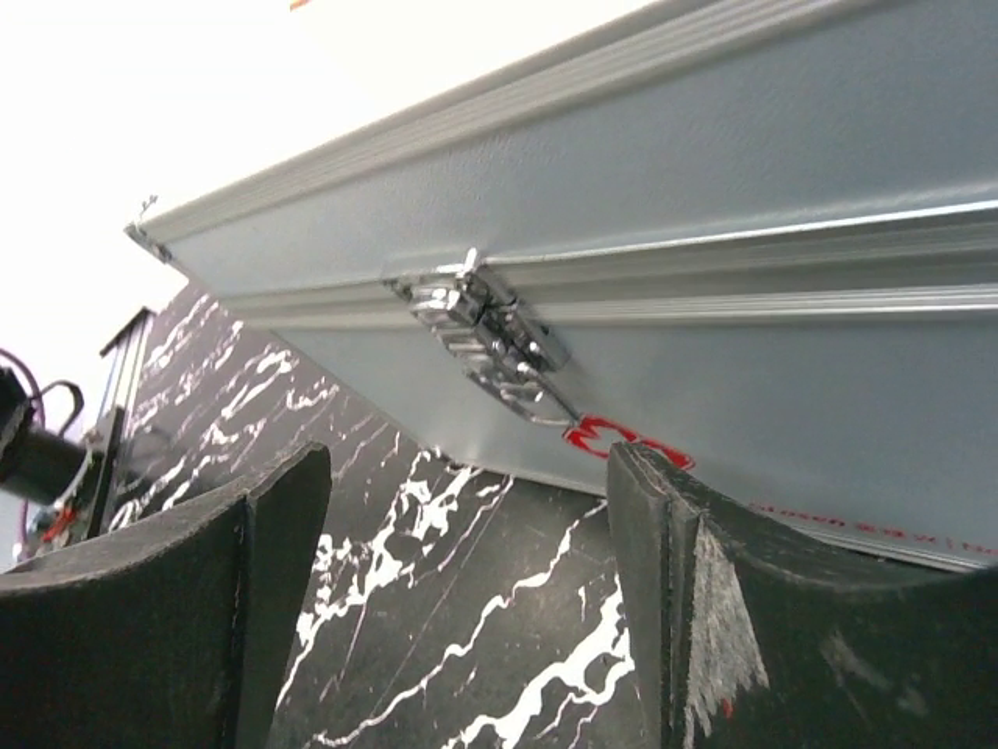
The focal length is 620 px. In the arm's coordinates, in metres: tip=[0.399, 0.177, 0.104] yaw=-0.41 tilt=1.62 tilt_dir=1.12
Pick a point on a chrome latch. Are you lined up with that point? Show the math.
Chrome latch: at (490, 331)
Going straight down, the gripper lands at: (625, 581)
Error right in the image ≈ 0.023 m, ignoring height (the point only appears left of the landing spot because of the viewpoint)
Error up in the image ≈ 0.008 m
Image right, in the arm's axes = (cos(yaw), sin(yaw)) = (cos(-0.41), sin(-0.41)) = (0.917, -0.399)
Image up, in the arm's axes = (-sin(yaw), cos(yaw)) = (0.399, 0.917)
Move = error right × image right + error up × image up = 0.023 × (0.917, -0.399) + 0.008 × (0.399, 0.917) = (0.024, -0.002) m
New position = tip + move = (0.399, 0.177) + (0.024, -0.002) = (0.423, 0.175) m
Distance to move = √(0.024² + (-0.002)²) = 0.024 m
Lined up (within 0.02 m)? 0.024 ≥ 0.02, so no
